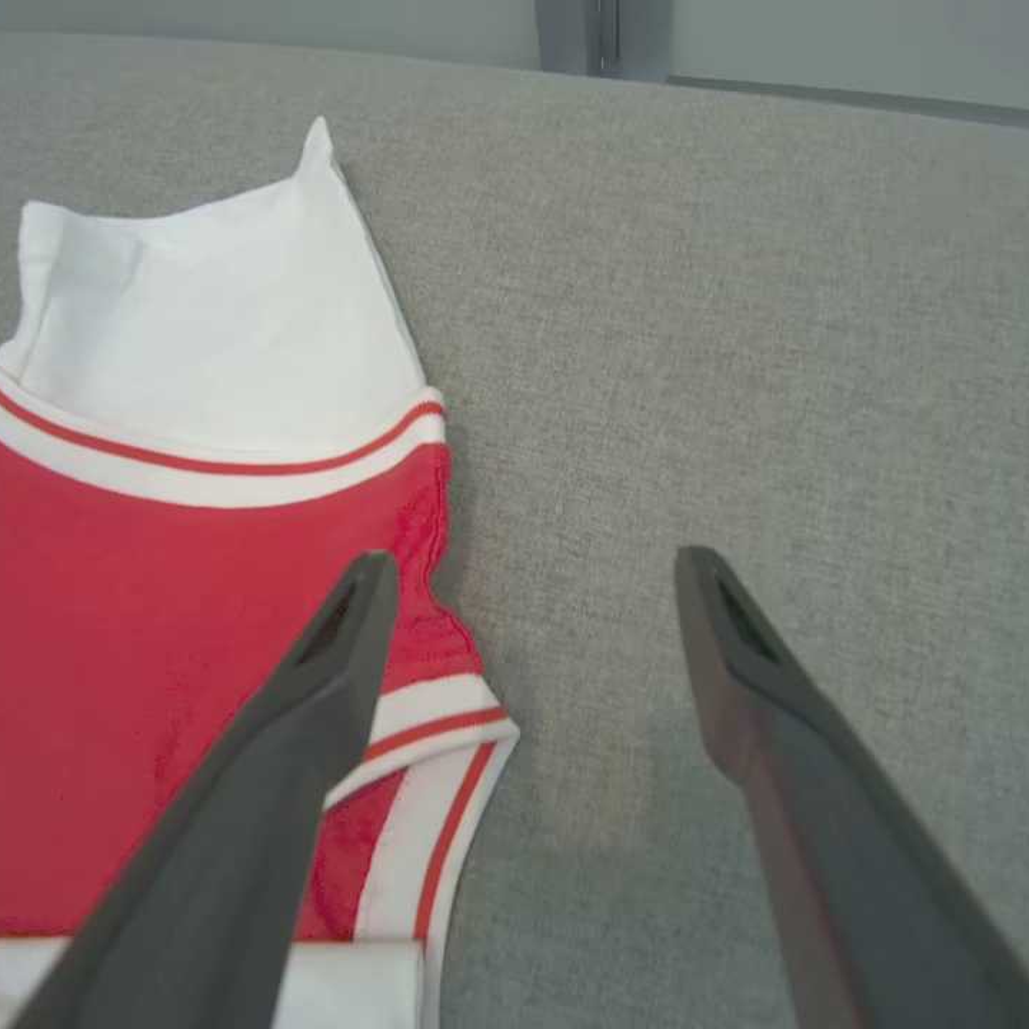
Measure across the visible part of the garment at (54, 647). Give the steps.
Physical size ≈ 22.2 cm
Edges: (53, 208), (55, 935)
Size in the image = √((55 − 53)² + (935 − 208)²) = 727 px
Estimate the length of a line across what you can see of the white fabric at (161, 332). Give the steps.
Physical size ≈ 12.4 cm
Edges: (12, 376), (382, 268)
Size in the image = √((382 − 12)² + (376 − 268)²) = 385 px
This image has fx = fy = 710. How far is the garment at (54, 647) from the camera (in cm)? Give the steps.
Depth = focal length × physical size / size in the image = 710 × 22.2 / 727 = 21.7 cm
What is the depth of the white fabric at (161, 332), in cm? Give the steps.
Depth = focal length × physical size / size in the image = 710 × 12.4 / 385 = 22.9 cm
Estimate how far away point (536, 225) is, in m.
0.222
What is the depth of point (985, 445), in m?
0.184
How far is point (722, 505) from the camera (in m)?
0.188
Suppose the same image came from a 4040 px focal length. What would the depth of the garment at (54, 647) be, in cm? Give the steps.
Depth = focal length × physical size / size in the image = 4040 × 22.2 / 727 = 123.4 cm
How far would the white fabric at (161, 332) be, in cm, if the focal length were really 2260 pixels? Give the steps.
Depth = focal length × physical size / size in the image = 2260 × 12.4 / 385 = 72.8 cm
